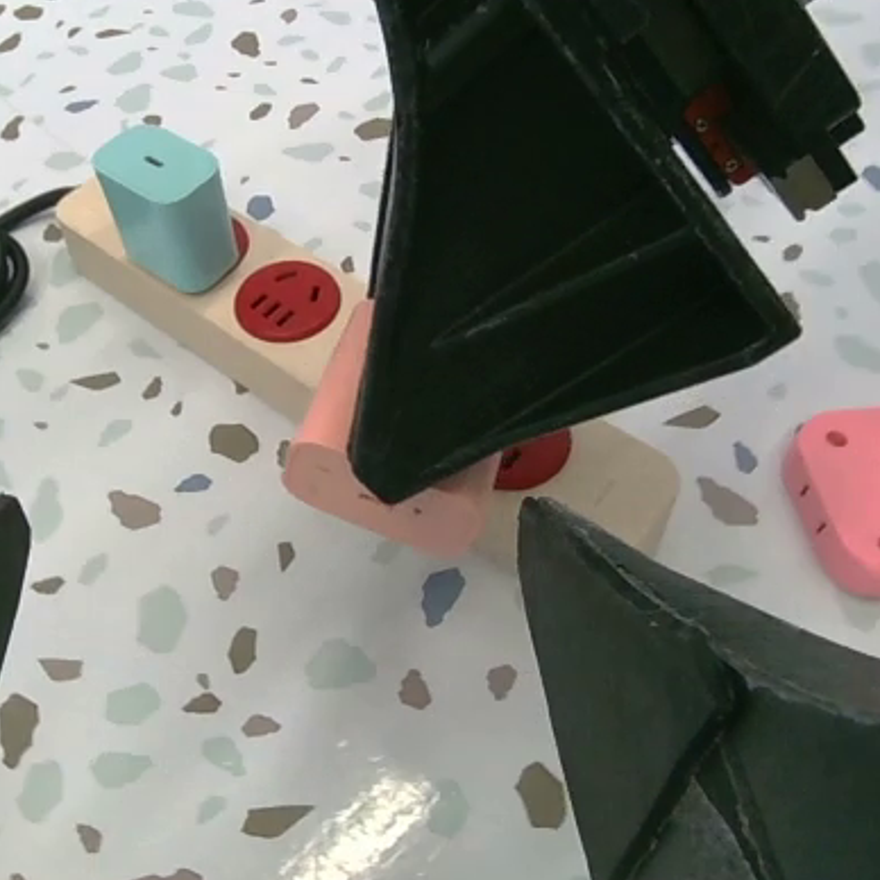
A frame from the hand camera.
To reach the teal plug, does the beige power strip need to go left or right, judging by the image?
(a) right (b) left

b

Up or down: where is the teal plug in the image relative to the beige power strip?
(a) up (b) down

a

